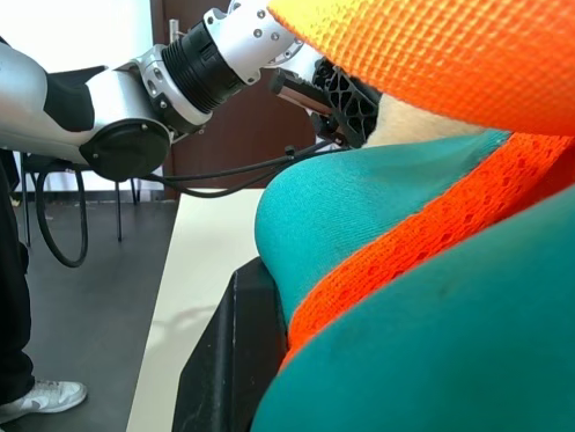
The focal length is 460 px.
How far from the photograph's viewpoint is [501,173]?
0.207ft

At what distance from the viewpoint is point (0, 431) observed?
0.910 m

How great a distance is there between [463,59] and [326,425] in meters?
0.047

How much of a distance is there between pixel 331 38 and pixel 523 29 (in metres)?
0.023

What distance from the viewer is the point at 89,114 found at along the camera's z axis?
0.312m

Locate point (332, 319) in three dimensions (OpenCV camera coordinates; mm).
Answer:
(6, 14, 62)

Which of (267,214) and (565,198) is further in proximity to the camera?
(267,214)

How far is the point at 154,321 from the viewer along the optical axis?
411mm

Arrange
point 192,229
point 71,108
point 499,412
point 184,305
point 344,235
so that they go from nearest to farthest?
point 499,412
point 344,235
point 71,108
point 184,305
point 192,229

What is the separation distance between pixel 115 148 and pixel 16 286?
29.57 inches

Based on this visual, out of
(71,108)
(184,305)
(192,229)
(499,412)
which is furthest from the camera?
(192,229)

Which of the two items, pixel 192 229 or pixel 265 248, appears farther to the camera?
pixel 192 229

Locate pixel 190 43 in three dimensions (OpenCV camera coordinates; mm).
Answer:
(-68, -120, 318)

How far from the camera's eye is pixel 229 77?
324 mm

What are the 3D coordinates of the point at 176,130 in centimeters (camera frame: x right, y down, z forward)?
(-8.5, -6.5, 34.5)

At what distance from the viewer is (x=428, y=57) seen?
0.060 metres

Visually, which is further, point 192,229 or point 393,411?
point 192,229

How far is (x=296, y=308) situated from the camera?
67mm

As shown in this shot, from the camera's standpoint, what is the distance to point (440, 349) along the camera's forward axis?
0.049 meters

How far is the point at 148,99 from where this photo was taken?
33.2cm
